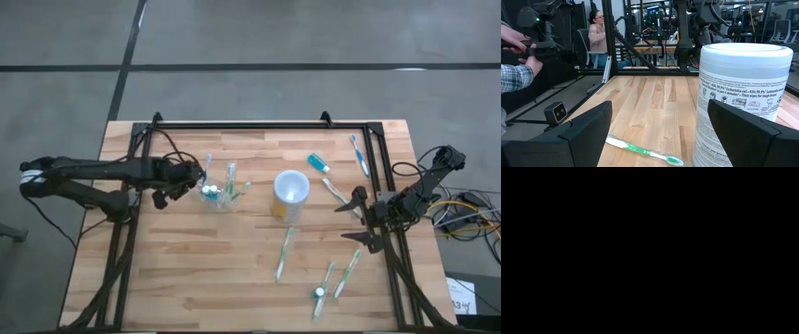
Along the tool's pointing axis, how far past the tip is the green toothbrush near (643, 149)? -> 0.149 meters
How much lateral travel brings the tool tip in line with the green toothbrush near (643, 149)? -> 0.023 meters left
